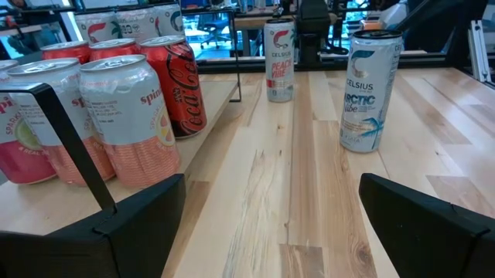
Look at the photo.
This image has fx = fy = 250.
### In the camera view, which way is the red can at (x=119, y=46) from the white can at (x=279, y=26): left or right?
left

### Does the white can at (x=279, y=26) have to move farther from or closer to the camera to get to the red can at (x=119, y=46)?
closer

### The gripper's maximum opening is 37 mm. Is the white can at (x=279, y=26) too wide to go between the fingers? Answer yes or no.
yes

